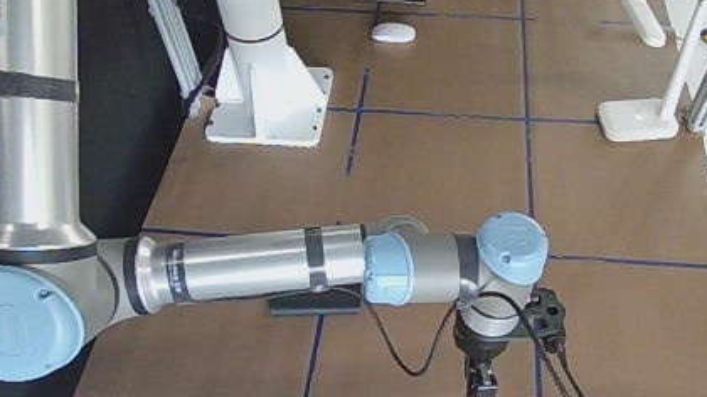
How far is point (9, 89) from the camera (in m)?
0.547
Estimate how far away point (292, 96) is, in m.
1.419
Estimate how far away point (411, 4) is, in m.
1.730
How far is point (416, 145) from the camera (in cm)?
140.8
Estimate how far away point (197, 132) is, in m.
1.439
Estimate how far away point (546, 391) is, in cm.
107.2
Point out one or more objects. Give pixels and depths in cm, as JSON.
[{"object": "white computer mouse", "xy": [393, 32], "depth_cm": 163.1}, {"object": "black mouse pad", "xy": [312, 301], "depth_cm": 115.1}]
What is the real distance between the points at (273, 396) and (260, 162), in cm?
56.7
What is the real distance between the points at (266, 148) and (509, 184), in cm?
55.0
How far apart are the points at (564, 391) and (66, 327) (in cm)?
76.8
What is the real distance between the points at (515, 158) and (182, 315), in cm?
77.4
